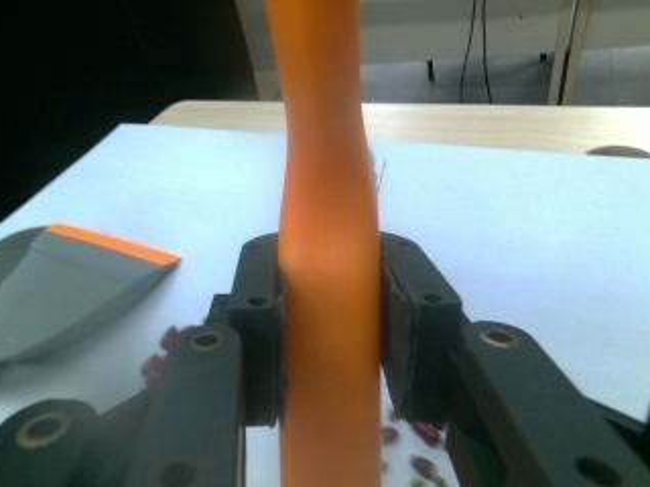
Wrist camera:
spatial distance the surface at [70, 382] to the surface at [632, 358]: 0.325 m
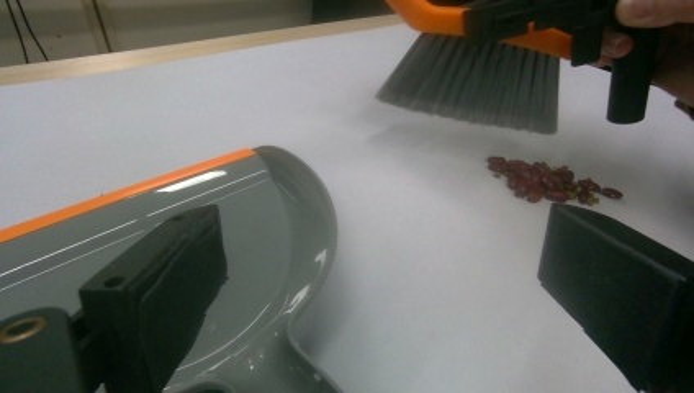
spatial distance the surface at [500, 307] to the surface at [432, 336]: 0.044 m
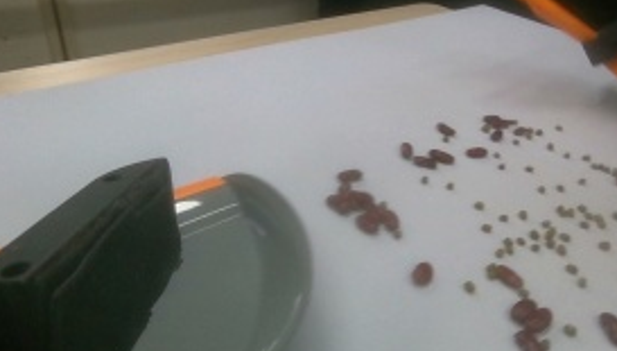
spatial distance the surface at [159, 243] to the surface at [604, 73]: 0.536 m
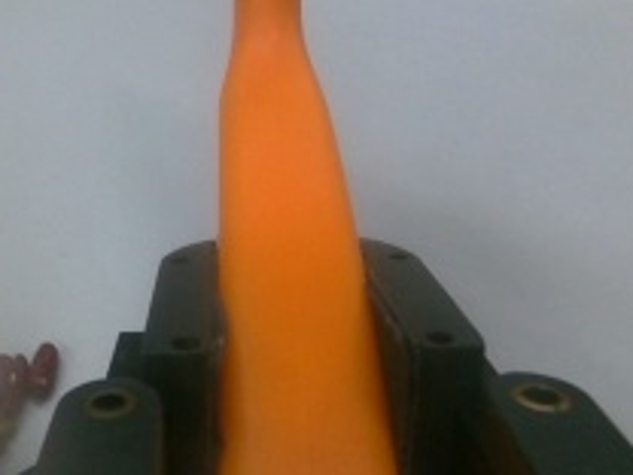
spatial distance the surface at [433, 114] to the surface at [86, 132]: 0.123 m
